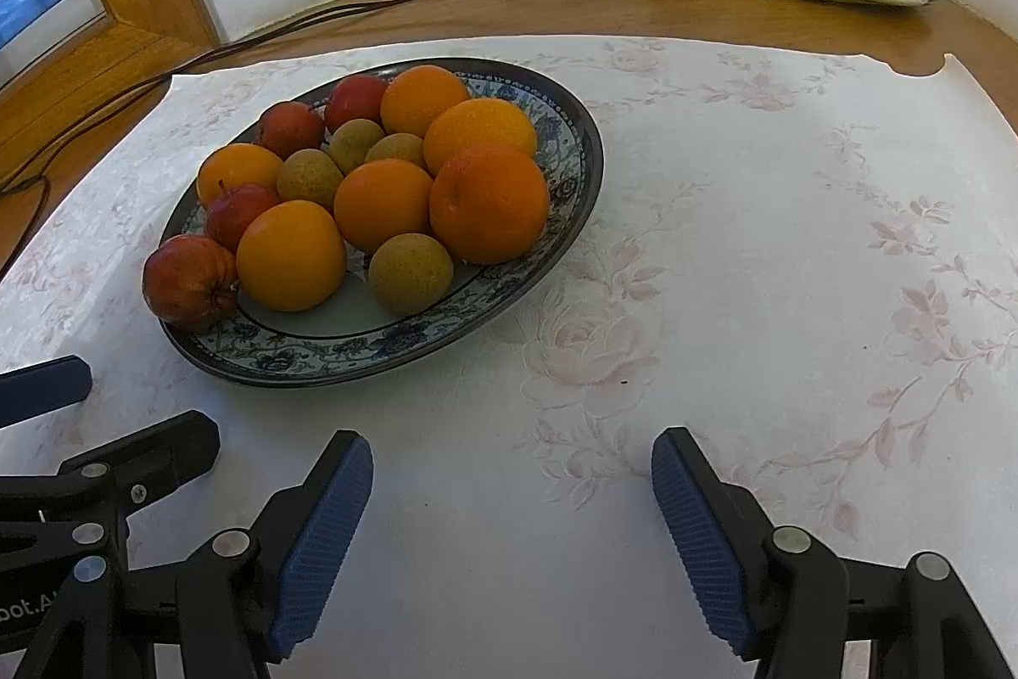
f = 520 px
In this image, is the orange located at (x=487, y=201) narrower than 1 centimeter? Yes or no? no
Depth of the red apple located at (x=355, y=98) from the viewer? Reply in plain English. Maybe 19.7 centimeters.
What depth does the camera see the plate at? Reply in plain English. The camera is 15.0 centimeters from the plate.
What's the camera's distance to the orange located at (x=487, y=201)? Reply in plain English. Approximately 13.9 centimeters.
